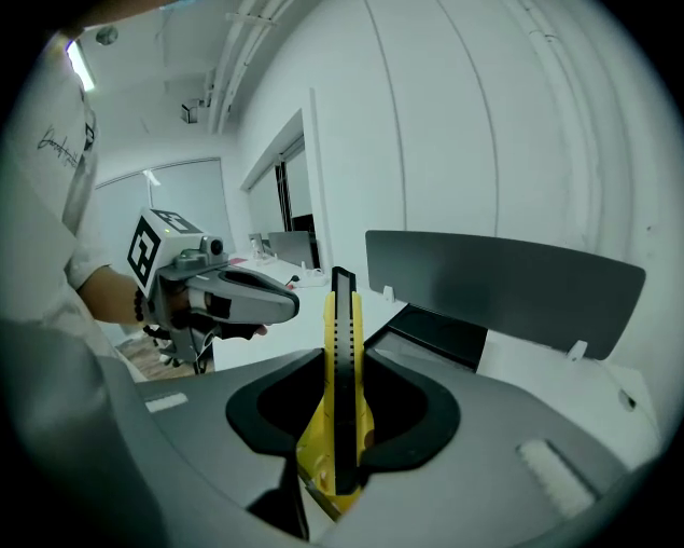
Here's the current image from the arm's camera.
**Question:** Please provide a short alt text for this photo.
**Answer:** A fisheye view from a gripper shows a yellow and black tool between its jaws, with a person and a white room in the background.

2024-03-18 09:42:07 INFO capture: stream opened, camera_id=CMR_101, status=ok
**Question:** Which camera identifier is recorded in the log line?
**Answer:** CMR_101

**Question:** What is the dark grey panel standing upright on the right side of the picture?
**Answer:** It appears to be a desk divider screen.

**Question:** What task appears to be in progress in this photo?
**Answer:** A gripper is being used to hold a yellow and black tool above a white desk.

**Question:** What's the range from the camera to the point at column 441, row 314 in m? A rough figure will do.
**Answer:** about 0.34m

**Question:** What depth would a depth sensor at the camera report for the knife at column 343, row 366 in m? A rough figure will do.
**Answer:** about 0.11m

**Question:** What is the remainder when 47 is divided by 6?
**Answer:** 5

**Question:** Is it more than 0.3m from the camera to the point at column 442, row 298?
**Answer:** yes

